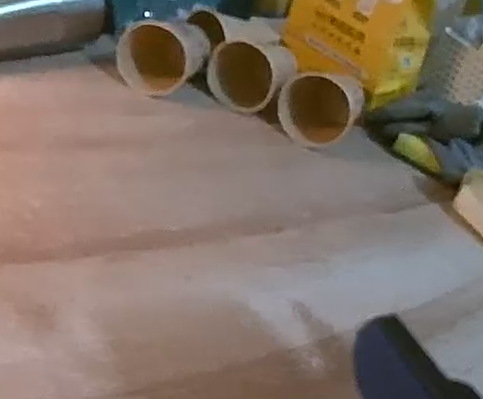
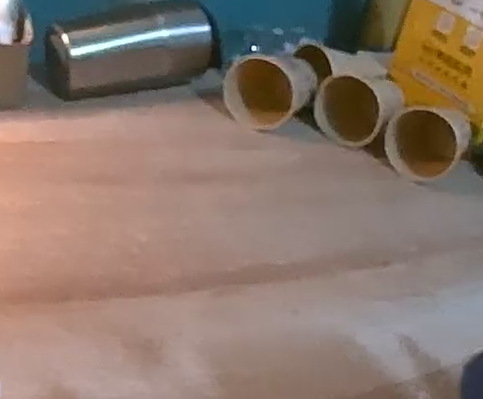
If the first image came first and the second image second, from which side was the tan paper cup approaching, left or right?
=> left
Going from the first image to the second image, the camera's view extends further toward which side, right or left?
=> left
